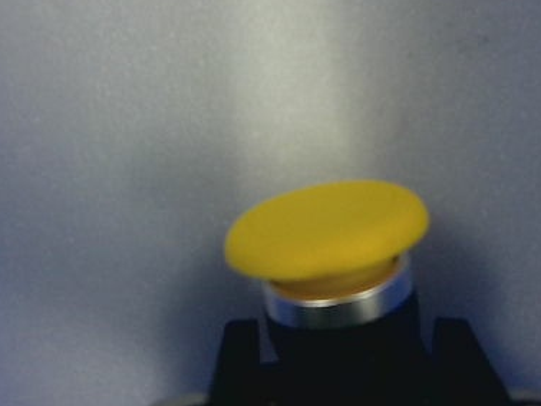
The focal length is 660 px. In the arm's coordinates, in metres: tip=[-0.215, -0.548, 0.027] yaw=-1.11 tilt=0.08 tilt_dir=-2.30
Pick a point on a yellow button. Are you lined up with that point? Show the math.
Yellow button: at (327, 238)
Where the gripper would land: (347, 365)
Offset right in the picture: about -0.006 m
Offset up in the picture: about 0.043 m
Picture right, in the arm's axes = (cos(yaw), sin(yaw)) = (cos(-1.11), sin(-1.11)) = (0.445, -0.896)
Picture up, in the arm's axes = (-sin(yaw), cos(yaw)) = (0.896, 0.445)
Move = offset right * picture right + offset up * picture up = -0.006 * (0.445, -0.896) + 0.043 * (0.896, 0.445) = (0.036, 0.025) m
New position = tip + move = (-0.215, -0.548) + (0.036, 0.025) = (-0.179, -0.523) m
Length of the move = sqrt(0.036^2 + 0.025^2) = 0.044 m
Lined up (within 0.02 m)? 0.044 >= 0.02, so no
